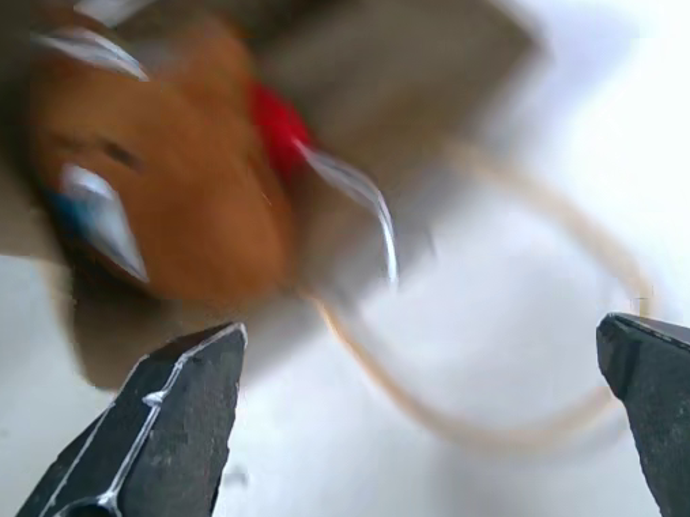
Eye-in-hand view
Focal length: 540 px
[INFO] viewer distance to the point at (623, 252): 15.8 centimeters
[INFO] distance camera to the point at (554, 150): 18.4 centimeters
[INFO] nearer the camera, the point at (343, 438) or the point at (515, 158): the point at (343, 438)
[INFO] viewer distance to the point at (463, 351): 15.8 centimeters
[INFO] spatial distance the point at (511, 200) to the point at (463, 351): 5.6 centimeters
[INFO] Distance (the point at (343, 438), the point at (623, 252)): 10.1 centimeters
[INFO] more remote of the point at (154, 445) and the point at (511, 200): the point at (511, 200)
